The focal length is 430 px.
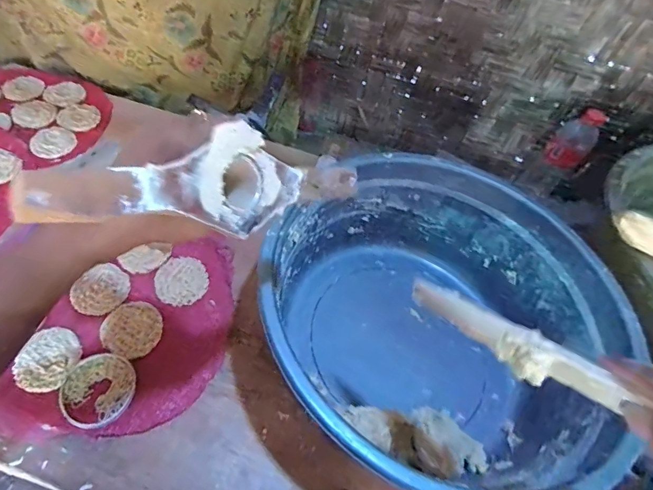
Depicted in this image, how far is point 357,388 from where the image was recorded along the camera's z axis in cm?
61.8

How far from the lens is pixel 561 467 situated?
0.472m

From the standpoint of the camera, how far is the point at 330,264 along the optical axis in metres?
0.697

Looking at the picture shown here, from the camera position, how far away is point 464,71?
0.882 metres

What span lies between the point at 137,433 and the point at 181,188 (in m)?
0.405

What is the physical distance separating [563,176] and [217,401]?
844mm

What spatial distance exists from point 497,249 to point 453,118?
1.330 ft

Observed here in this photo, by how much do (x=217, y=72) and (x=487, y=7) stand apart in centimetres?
53.3

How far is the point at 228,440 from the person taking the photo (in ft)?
1.759

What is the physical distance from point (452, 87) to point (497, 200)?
14.87 inches

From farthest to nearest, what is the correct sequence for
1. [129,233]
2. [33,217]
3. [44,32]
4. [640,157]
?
[44,32], [640,157], [129,233], [33,217]

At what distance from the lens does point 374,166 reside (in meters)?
0.619

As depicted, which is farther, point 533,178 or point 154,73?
point 533,178

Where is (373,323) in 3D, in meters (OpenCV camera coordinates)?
(0.064, 0.112, 0.677)

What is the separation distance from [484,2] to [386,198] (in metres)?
0.421

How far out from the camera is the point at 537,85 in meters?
0.882

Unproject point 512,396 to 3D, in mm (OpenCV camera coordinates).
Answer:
(242, 198, 645)

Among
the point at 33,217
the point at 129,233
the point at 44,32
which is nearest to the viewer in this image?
the point at 33,217

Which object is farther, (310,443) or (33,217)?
(310,443)

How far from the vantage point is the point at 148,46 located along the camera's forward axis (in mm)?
823

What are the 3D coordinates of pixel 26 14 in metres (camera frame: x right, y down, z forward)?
(-0.645, -0.495, 0.784)

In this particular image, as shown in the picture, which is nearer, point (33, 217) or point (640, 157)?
point (33, 217)

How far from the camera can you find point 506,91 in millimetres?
904
